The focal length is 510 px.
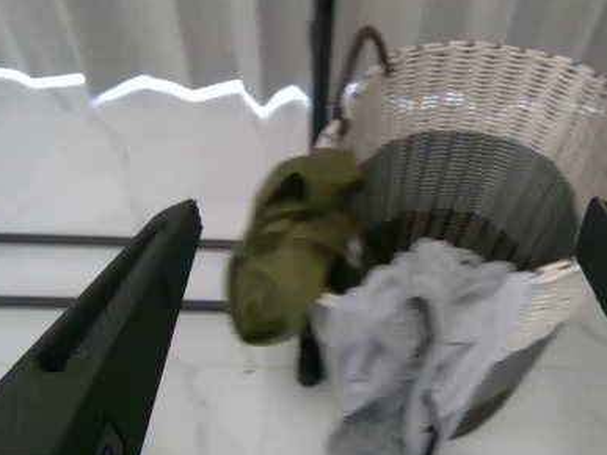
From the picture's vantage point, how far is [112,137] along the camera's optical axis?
4.080 feet

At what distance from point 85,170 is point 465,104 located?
835 mm

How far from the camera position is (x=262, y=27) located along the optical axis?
121.1 centimetres

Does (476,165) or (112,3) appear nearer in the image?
(476,165)

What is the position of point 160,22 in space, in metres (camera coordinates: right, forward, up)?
(-0.340, 1.255, 0.495)

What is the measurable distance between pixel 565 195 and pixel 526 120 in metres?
0.130

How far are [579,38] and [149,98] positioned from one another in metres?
1.110

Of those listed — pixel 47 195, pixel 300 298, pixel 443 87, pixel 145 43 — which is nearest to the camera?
pixel 300 298

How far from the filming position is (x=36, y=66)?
53.71 inches

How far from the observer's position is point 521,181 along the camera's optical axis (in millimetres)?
796

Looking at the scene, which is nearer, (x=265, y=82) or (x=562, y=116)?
(x=562, y=116)

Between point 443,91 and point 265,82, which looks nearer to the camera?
point 443,91

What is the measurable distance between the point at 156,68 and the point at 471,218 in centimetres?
92.1

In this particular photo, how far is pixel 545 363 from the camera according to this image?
0.857 meters

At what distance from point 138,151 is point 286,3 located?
1.590 feet

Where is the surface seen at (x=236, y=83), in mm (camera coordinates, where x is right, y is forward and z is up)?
(-175, 1371, 383)

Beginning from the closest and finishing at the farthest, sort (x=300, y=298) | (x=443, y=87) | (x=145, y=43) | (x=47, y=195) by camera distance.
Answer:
(x=300, y=298), (x=443, y=87), (x=47, y=195), (x=145, y=43)

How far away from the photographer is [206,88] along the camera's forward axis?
1.367 m

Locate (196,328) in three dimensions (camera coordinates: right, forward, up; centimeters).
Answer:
(-18.1, 89.5, -17.5)

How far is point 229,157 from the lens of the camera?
1204 mm

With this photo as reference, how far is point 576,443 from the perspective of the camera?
2.497ft

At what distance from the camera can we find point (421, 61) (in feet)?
2.174

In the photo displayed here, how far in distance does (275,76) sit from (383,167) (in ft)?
2.179
